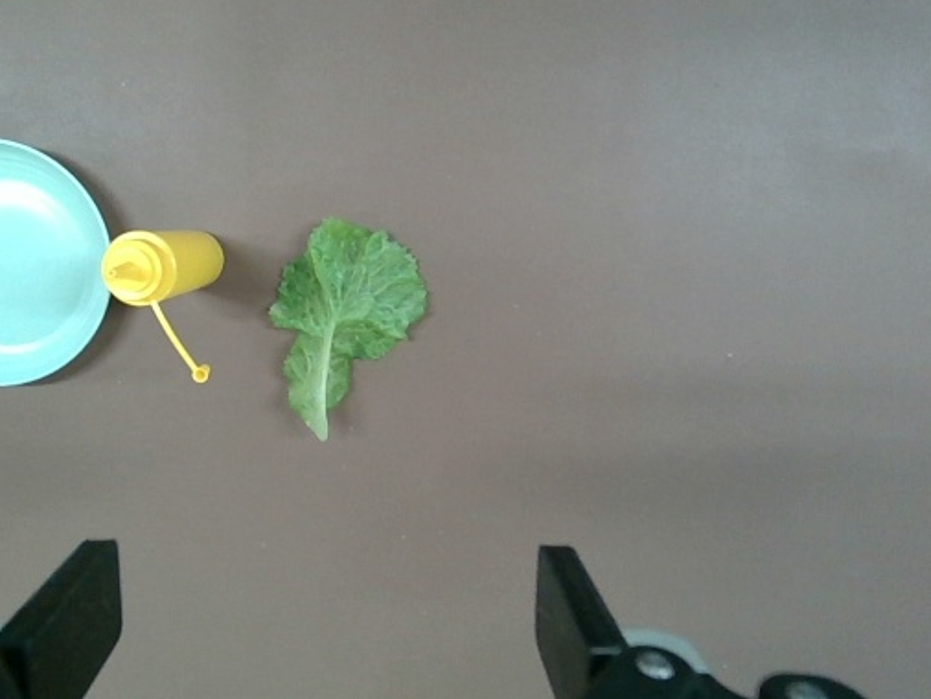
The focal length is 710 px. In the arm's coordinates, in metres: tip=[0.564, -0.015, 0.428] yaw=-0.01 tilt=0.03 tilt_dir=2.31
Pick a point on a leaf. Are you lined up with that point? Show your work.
Leaf: pixel (350, 291)
Going straight down, the gripper lands at: (374, 328)
Offset right in the picture ≈ -0.019 m
Offset up in the picture ≈ 0.031 m
Picture right, in the arm's axes = (cos(yaw), sin(yaw)) = (cos(-0.01), sin(-0.01)) = (1.000, -0.010)
Picture up, in the arm's axes = (-sin(yaw), cos(yaw)) = (0.010, 1.000)
Move = offset right × picture right + offset up × picture up = -0.019 × (1.000, -0.010) + 0.031 × (0.010, 1.000) = (-0.019, 0.031) m
New position = tip + move = (0.564, -0.015) + (-0.019, 0.031) = (0.545, 0.016) m
Length of the move = √((-0.019)² + 0.031²) = 0.036 m
Lined up (within 0.02 m)? 0.036 ≥ 0.02, so no
